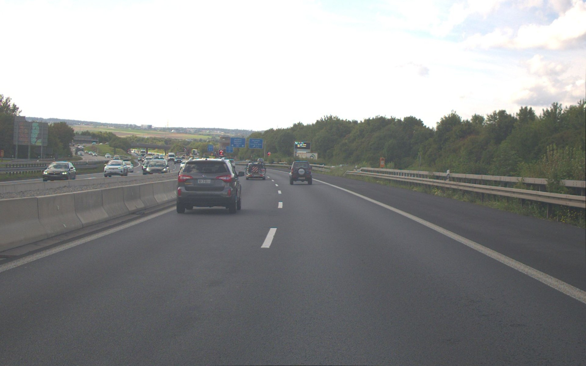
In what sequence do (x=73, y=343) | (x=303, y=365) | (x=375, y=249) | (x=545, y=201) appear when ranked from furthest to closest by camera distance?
(x=545, y=201)
(x=375, y=249)
(x=73, y=343)
(x=303, y=365)

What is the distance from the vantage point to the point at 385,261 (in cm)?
1641

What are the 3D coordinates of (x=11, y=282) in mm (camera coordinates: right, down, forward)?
(-3590, 1319, 13427)

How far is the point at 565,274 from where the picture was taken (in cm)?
1452

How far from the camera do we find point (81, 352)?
28.0 ft

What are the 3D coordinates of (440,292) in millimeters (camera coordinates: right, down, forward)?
(1778, 1340, 12410)

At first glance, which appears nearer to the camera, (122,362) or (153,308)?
(122,362)

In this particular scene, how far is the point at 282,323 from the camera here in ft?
33.1

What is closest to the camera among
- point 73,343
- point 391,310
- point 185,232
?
point 73,343

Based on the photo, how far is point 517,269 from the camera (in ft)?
49.8

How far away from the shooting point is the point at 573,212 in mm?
31238

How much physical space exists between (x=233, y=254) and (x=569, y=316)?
811 cm

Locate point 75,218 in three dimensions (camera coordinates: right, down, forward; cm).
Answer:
(-488, 89, 2372)

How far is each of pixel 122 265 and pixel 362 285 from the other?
4.04m

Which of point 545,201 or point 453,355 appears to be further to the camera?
point 545,201

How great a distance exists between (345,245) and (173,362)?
11.6 metres

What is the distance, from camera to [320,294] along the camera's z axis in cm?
1245

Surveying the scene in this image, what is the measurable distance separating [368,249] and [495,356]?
33.8 ft

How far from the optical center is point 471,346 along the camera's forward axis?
8741 mm

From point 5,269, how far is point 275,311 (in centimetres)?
564

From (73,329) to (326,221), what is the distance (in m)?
18.2

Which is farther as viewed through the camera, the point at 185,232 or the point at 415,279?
the point at 185,232

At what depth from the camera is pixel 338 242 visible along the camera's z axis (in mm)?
20412
